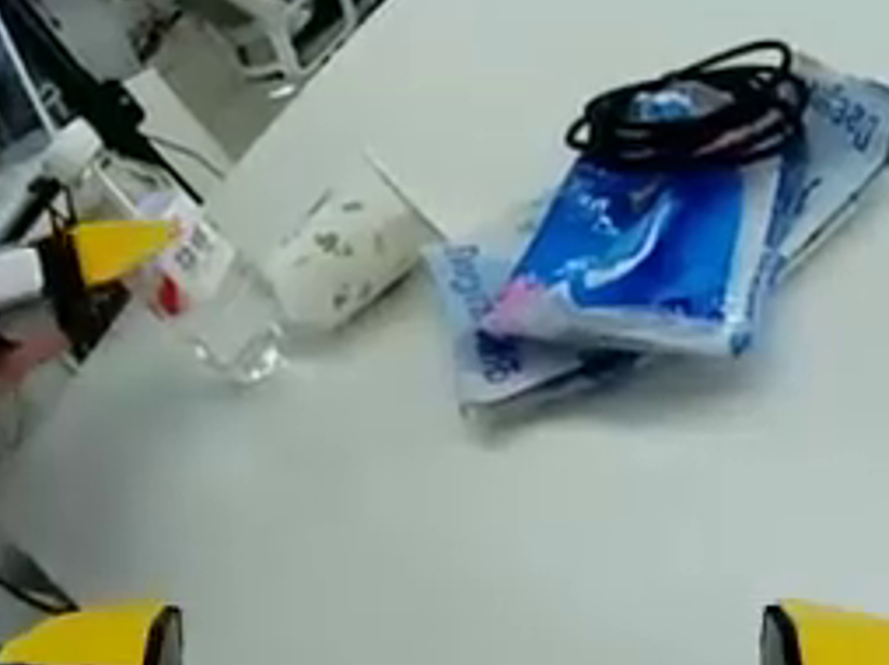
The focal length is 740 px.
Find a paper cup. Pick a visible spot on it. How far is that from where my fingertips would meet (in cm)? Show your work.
Where the fingertips would meet: pixel (515, 585), depth ≈ 12.8 cm
Paper cup: pixel (365, 236), depth ≈ 36.2 cm
Forward = object depth - fingertip depth = 36.2 - 12.8 = 23.4 cm
Right of the fingertips ≈ -5.5 cm
Down from the fingertips ≈ -7.9 cm
Total distance = √(forward² + right² + down²) = √(23.4² + (-5.5)² + (-7.9)²) = 25.3 cm
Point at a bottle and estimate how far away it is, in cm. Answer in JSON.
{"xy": [201, 285], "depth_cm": 36.3}
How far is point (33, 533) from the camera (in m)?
0.439
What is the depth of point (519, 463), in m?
0.267
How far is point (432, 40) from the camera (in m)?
0.674
